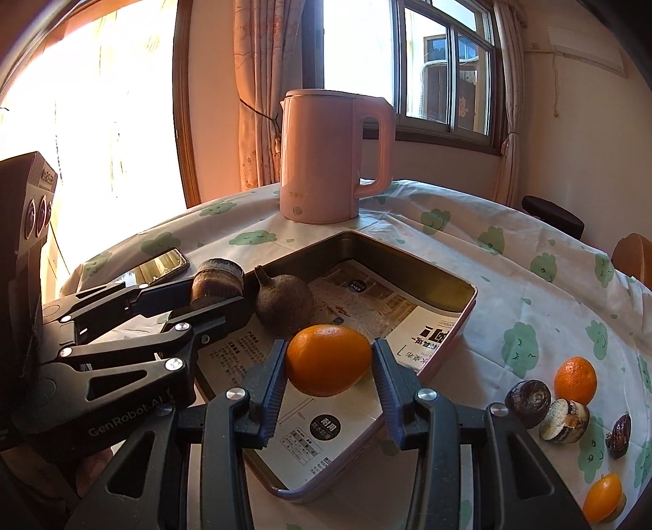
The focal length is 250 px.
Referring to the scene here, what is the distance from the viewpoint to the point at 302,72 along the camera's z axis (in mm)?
792

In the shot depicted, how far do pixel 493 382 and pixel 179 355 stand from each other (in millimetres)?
207

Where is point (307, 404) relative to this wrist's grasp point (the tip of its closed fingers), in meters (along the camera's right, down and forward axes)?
(-0.015, 0.045, 0.021)

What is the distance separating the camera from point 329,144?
327 mm

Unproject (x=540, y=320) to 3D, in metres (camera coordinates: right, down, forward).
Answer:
(0.234, 0.043, 0.200)

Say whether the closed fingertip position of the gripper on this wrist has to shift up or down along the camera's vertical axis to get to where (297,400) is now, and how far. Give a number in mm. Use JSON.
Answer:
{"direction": "down", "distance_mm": 43}

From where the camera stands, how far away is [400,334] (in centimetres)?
20.0

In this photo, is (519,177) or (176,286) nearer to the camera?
(176,286)

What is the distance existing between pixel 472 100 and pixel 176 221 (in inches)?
85.68

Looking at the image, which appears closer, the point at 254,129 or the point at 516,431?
the point at 516,431

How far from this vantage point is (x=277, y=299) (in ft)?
0.58

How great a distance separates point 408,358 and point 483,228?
262 millimetres

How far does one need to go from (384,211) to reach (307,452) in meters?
0.38

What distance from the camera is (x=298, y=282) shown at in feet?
0.63

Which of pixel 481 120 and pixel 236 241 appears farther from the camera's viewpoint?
pixel 481 120

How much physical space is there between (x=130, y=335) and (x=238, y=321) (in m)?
0.16

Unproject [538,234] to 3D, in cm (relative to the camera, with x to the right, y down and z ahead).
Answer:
(31.3, -6.9, 27.2)

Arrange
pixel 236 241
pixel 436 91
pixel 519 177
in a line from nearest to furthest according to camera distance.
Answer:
pixel 236 241, pixel 436 91, pixel 519 177

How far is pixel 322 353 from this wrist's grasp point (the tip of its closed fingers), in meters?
0.03

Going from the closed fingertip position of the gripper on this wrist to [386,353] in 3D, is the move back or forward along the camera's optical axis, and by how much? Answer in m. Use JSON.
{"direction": "back", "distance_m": 0.028}

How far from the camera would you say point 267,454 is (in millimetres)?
120

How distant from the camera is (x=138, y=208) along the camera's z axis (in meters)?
0.81

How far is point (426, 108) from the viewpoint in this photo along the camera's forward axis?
4.129ft

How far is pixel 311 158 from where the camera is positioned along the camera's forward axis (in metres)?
0.34

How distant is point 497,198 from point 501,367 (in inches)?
89.16

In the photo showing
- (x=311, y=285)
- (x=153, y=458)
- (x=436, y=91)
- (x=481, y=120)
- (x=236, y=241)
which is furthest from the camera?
(x=481, y=120)

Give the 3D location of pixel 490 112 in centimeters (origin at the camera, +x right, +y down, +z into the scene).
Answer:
(136.7, -142.0, 141.7)
